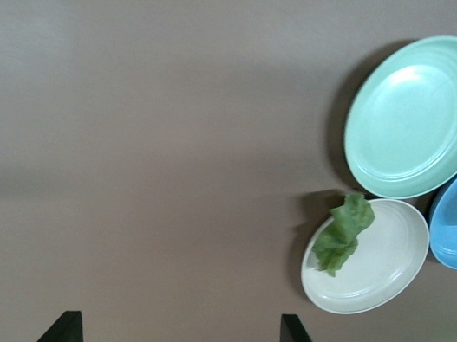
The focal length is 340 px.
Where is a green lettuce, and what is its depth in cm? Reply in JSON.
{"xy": [336, 243], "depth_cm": 43.8}
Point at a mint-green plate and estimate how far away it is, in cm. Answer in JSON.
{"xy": [411, 131], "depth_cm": 43.7}
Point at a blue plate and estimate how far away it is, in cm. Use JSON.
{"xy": [453, 241], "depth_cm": 52.3}
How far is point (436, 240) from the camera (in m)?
0.51
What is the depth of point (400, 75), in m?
0.40
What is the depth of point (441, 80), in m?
0.41
